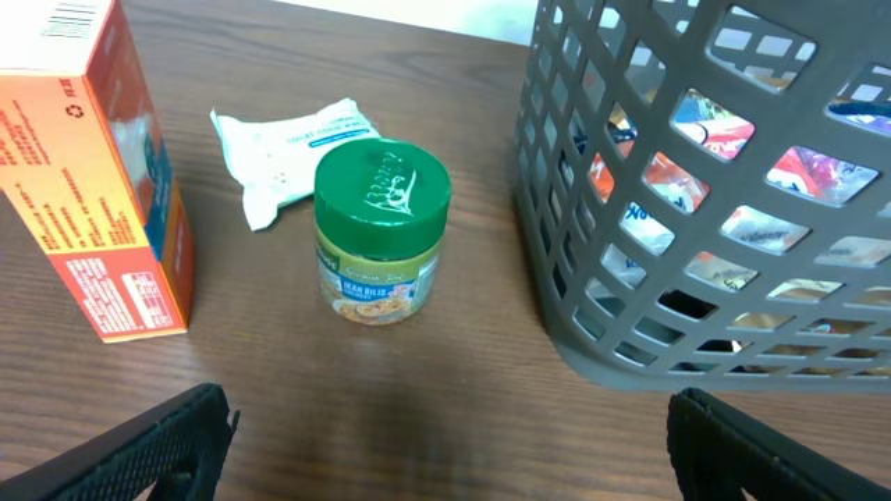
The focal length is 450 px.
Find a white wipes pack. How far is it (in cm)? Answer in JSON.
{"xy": [273, 150], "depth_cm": 28.9}
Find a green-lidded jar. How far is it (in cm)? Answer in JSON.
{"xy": [382, 180], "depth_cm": 21.5}
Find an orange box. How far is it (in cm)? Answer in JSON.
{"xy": [88, 183], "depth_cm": 16.0}
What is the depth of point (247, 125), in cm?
29.8
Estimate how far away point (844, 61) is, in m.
0.107
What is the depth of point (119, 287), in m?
0.200
